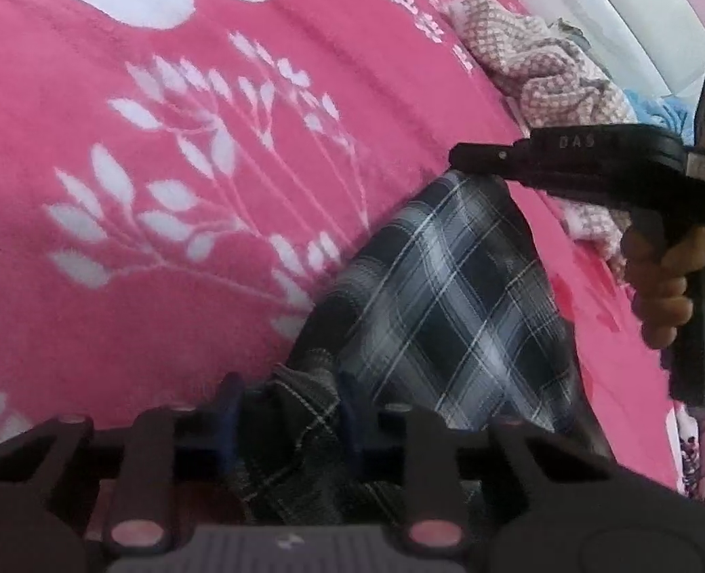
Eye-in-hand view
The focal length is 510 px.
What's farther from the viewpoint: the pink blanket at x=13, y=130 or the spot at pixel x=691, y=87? spot at pixel x=691, y=87
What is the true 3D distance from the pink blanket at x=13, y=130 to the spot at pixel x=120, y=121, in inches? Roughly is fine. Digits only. 2
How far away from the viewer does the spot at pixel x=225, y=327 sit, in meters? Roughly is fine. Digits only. 0.17
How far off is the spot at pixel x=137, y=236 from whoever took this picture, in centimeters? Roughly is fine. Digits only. 16
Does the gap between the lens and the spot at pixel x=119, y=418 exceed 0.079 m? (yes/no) yes
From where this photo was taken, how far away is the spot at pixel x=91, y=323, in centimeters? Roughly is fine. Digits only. 14
